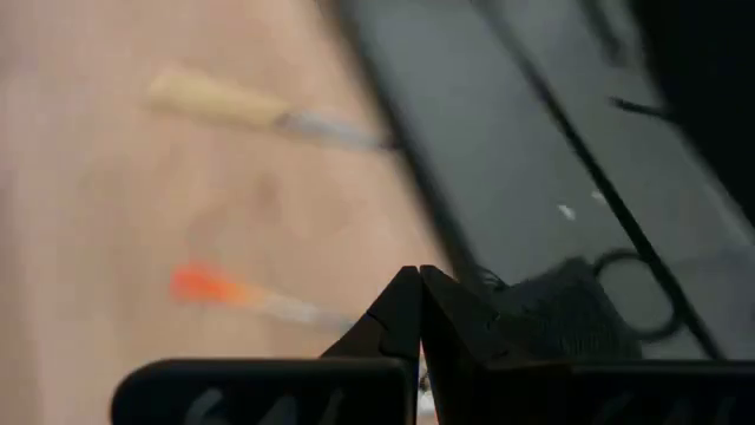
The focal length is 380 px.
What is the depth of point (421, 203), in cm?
35.3
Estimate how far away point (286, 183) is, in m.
0.33
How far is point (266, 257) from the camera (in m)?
0.31
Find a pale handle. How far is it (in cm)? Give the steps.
Pixel: (184, 90)
Edge pixels: (154, 82), (280, 118)
Size in the image = sqrt((280 - 154)**2 + (118 - 82)**2) = 131 px
Real size ~ 11.7 cm
Depth = focal length * real size / size in the image = 380 * 11.7 / 131 = 33.9 cm
